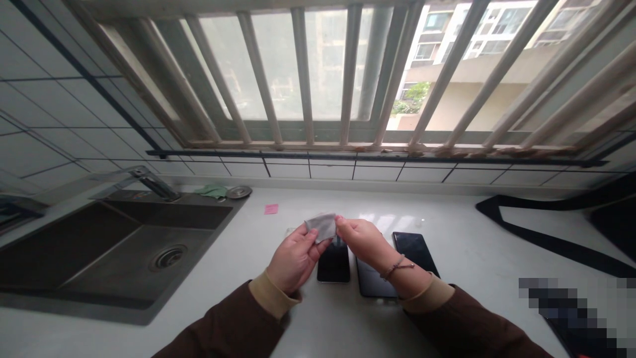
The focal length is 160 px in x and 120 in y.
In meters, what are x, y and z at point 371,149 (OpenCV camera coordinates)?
(0.141, -0.117, 0.465)

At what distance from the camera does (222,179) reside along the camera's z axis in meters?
0.611

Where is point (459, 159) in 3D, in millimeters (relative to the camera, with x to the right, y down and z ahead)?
(402, -78, 468)

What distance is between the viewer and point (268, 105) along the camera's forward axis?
0.410 metres

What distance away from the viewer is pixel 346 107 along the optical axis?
0.394m

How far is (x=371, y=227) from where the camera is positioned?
301 mm

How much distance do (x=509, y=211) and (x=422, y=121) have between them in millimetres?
433

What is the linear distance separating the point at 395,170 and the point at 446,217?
23.0 cm

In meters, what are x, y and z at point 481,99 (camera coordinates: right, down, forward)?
(0.352, -0.239, 0.354)

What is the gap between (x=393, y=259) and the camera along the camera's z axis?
25.5cm

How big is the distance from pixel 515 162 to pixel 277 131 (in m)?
0.698

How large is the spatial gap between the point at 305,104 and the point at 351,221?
0.377 m

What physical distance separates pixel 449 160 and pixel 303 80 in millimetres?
487

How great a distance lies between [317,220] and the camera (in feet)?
1.049

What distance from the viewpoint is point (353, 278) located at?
0.332m

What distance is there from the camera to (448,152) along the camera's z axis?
0.452 metres

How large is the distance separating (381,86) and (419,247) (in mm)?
572

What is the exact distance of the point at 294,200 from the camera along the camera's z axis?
624mm
